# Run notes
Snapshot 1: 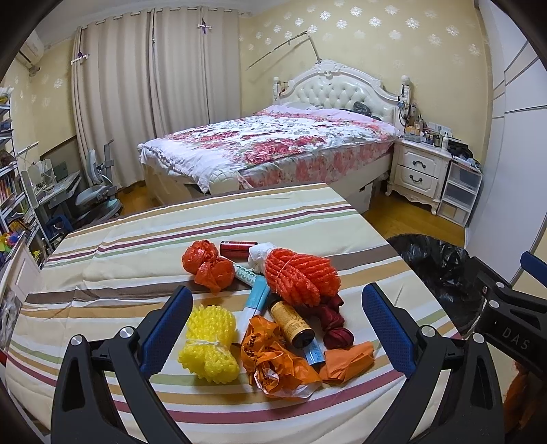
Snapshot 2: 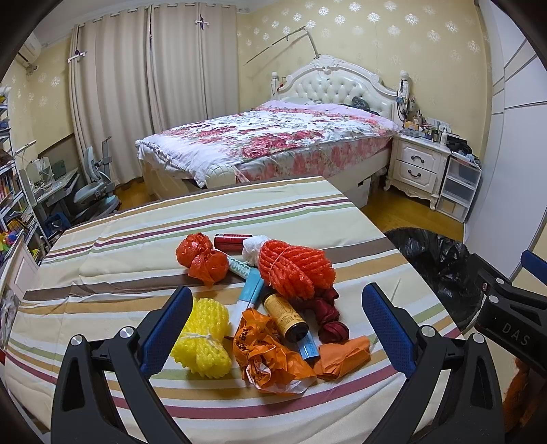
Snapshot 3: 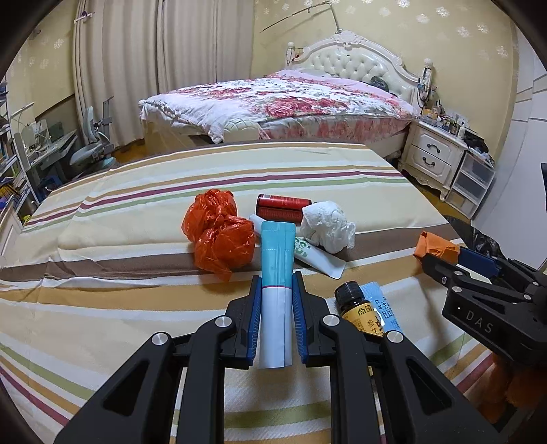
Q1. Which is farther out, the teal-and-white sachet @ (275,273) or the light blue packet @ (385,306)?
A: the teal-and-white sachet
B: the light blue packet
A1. B

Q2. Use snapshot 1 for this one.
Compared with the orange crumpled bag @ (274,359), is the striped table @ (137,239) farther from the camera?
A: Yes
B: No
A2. A

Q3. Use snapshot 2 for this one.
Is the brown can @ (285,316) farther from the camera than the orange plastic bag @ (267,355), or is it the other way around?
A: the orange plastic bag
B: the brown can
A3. B

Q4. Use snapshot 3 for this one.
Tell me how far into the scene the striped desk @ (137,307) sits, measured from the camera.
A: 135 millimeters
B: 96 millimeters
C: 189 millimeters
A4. A

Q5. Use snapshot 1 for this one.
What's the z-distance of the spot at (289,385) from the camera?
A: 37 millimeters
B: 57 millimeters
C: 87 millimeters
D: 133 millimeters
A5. D

